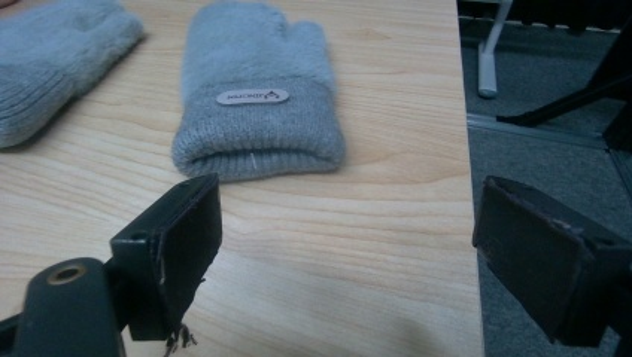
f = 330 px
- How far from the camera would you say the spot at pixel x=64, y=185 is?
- Roughly 0.168 m.
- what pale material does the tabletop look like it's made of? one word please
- wood
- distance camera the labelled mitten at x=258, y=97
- Approximately 0.167 m.
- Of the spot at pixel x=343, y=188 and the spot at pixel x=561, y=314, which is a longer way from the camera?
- It's the spot at pixel x=343, y=188.
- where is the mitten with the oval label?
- it's lying on the table, to the right of another fuzzy grey item.
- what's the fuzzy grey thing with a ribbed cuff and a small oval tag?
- a knitted mitten
